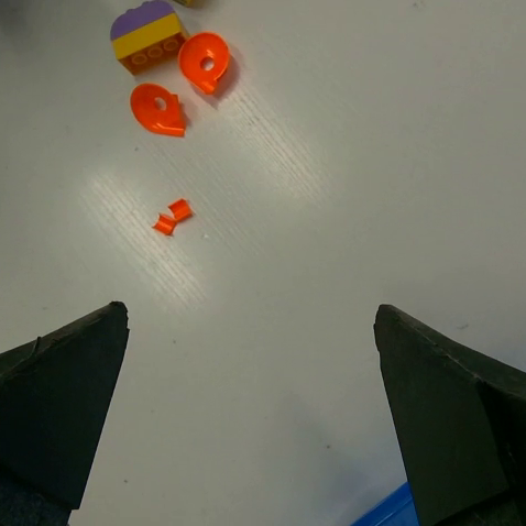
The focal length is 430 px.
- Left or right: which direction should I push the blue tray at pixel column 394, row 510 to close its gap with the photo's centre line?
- left
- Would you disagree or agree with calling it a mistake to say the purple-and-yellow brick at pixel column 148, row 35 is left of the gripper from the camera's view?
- disagree
